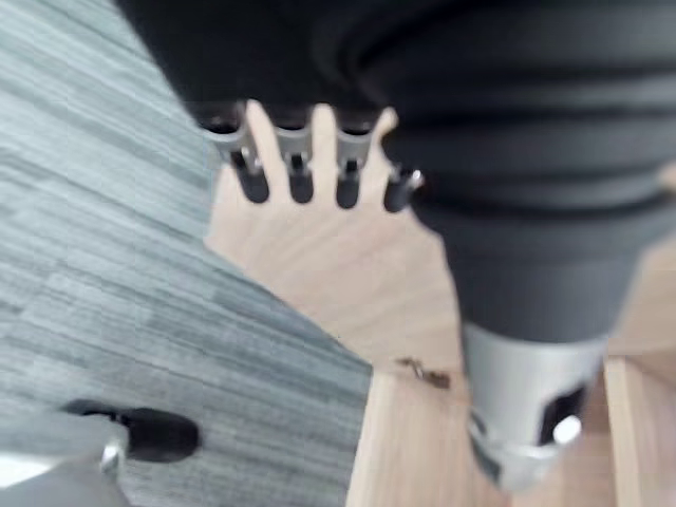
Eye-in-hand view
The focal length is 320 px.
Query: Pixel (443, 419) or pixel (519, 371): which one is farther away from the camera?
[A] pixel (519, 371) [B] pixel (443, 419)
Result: B
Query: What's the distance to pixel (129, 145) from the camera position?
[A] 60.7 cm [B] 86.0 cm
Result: A
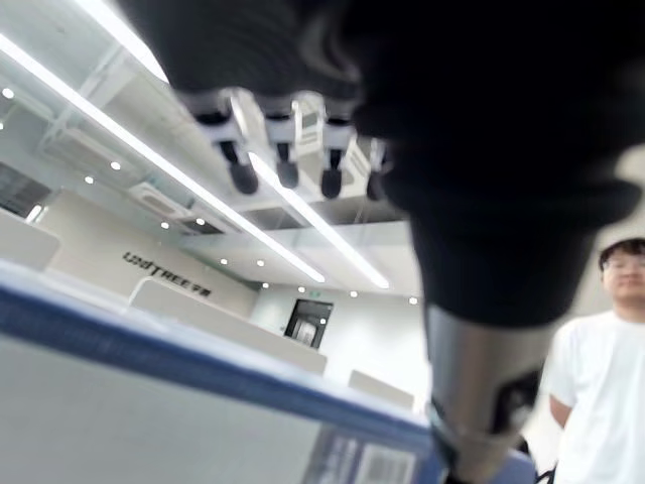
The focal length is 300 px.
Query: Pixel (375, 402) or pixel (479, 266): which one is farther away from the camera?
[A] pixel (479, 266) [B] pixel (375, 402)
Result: B
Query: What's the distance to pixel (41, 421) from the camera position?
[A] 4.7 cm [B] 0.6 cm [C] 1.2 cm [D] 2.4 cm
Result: A
